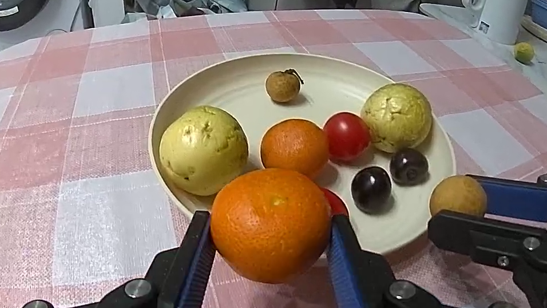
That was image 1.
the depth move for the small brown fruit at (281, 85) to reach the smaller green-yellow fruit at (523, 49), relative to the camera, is farther
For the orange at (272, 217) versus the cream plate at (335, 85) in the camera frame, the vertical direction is down.
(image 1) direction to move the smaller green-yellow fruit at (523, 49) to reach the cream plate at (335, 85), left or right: left
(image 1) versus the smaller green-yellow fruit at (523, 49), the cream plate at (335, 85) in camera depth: closer
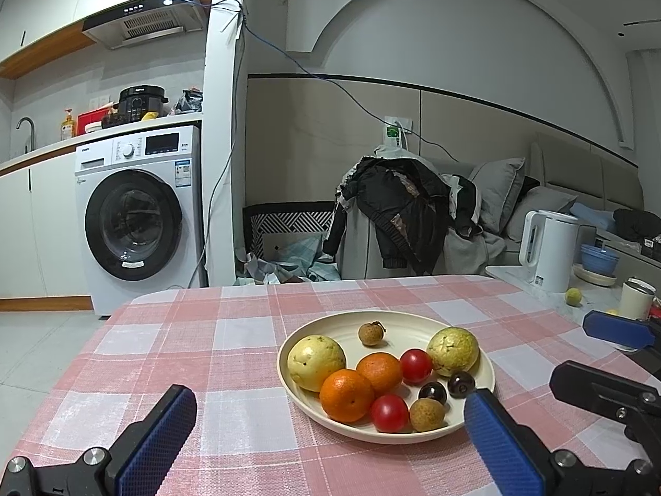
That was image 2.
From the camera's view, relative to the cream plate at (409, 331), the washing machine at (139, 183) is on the left.
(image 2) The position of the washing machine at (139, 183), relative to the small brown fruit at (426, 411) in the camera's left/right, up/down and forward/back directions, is 85.6 cm to the left, 54.3 cm up and 88.5 cm forward.
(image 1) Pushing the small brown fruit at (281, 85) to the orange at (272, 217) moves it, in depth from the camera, closer
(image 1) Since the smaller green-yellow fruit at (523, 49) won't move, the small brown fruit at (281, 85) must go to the right in the image to meet it.
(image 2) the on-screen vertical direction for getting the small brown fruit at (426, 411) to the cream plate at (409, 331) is up
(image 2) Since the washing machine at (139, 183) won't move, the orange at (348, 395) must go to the left in the image to meet it.
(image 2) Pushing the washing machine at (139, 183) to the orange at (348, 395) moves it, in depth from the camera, closer
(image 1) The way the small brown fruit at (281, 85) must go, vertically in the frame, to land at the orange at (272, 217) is down.
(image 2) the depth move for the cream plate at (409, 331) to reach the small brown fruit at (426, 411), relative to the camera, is closer
